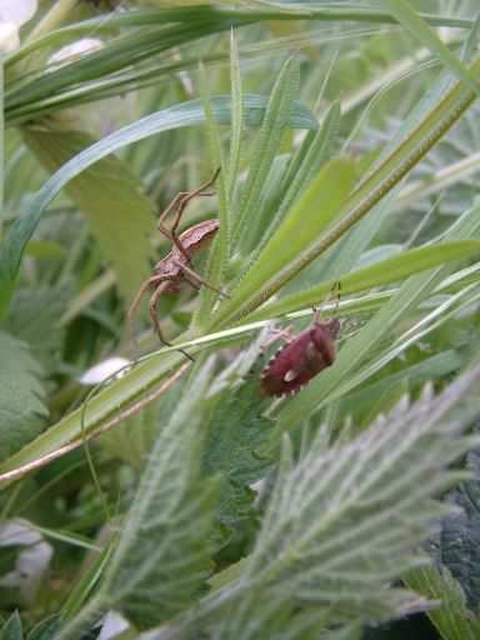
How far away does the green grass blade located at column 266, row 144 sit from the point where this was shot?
16.4cm.

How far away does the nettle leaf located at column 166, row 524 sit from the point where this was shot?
12.7cm.

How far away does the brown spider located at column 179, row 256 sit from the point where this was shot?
17.2cm.

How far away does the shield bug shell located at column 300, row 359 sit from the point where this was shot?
15.7cm.

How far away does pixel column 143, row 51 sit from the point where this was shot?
19.5cm.

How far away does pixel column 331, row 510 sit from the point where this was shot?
12.3cm.

